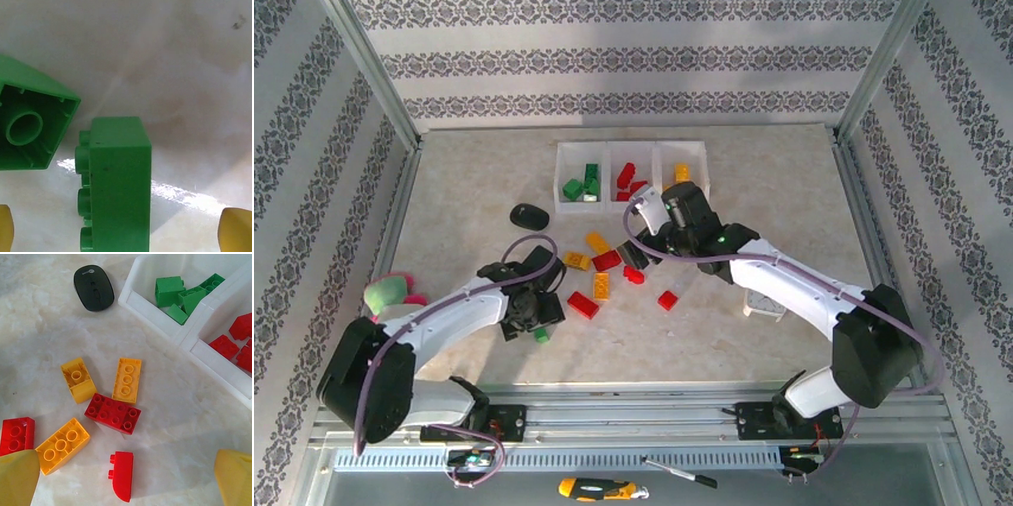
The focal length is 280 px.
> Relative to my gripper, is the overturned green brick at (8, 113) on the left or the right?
left
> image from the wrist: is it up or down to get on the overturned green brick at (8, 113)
up
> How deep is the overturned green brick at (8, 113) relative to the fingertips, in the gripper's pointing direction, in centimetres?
around 1.0 centimeters
